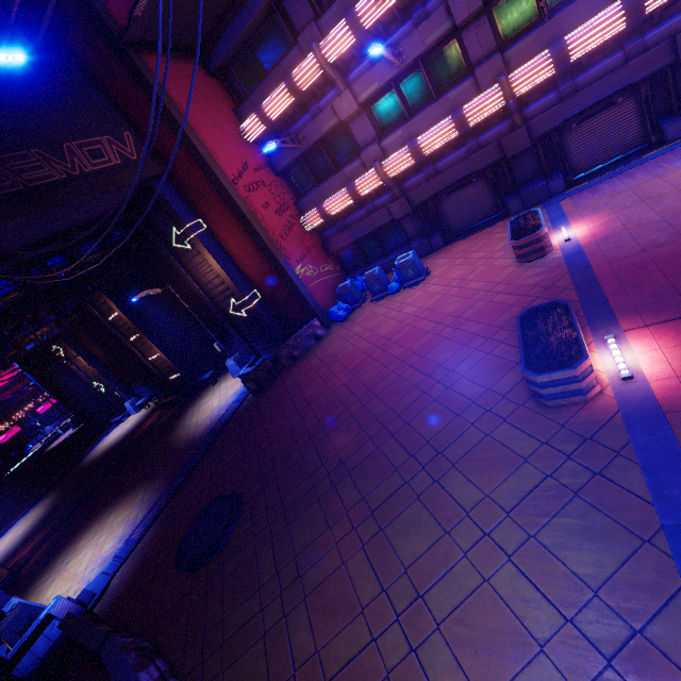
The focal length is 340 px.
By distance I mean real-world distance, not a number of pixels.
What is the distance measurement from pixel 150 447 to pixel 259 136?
16168 mm

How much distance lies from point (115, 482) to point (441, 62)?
22.8m

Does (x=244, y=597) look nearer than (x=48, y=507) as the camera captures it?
Yes

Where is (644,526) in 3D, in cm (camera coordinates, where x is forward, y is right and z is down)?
(418, 373, 228)

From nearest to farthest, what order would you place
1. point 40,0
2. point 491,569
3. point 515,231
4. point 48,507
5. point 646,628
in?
point 646,628, point 491,569, point 515,231, point 40,0, point 48,507

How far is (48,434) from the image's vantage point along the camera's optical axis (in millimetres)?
46438

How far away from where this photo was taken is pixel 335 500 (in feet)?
24.2

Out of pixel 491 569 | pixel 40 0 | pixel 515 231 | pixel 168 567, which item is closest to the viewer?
pixel 491 569

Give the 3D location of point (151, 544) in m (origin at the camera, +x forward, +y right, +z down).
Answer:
(10.18, -5.65, 6.09)

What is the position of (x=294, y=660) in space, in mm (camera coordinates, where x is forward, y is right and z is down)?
(5270, -716, 4948)

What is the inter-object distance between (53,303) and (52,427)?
46.5m

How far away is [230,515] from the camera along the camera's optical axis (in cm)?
891

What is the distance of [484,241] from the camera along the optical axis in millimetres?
14008

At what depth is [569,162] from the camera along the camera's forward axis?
13203mm

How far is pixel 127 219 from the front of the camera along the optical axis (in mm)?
16234

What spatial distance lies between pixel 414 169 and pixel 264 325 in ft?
31.8

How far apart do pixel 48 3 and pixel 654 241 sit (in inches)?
722

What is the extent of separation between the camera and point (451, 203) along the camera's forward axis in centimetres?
1547

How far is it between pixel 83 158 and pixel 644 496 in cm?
1673

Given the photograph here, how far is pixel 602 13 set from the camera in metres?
10.1

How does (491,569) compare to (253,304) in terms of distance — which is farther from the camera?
(253,304)

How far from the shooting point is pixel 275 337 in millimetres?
16766

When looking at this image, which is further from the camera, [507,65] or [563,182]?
[563,182]
